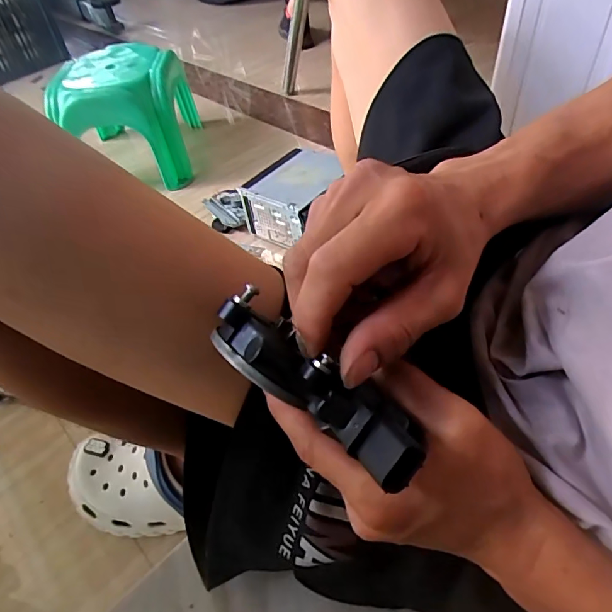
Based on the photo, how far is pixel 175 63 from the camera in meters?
0.972

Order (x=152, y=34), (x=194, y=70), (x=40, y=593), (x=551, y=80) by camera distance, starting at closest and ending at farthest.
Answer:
(x=40, y=593) < (x=551, y=80) < (x=194, y=70) < (x=152, y=34)

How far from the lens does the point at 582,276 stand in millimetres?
250

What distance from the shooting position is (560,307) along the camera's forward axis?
253 millimetres

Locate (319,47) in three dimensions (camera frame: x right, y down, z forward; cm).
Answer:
(4.0, -76.7, 136.5)

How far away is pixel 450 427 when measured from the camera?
8.43 inches

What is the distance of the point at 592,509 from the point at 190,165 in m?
0.969

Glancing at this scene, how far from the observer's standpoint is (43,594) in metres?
0.504

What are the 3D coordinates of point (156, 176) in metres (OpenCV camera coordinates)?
(-0.329, -0.284, 1.010)

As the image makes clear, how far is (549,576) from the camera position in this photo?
0.687ft

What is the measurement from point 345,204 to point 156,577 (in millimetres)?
358

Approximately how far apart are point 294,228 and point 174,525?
0.479 metres

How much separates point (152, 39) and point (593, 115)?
78.28 inches

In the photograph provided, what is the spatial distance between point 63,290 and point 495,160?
24.4 centimetres

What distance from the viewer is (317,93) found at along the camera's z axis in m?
1.196

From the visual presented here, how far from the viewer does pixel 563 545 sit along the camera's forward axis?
0.212m

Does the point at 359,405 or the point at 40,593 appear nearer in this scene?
the point at 359,405

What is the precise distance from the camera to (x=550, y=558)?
210mm

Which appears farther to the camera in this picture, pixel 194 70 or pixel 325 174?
pixel 194 70

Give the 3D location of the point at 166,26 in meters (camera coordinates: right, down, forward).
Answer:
(-0.531, -1.066, 1.751)

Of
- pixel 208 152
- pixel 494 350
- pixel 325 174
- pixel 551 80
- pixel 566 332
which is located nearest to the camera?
pixel 566 332

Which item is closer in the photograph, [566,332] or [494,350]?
[566,332]

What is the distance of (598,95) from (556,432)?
0.761 feet
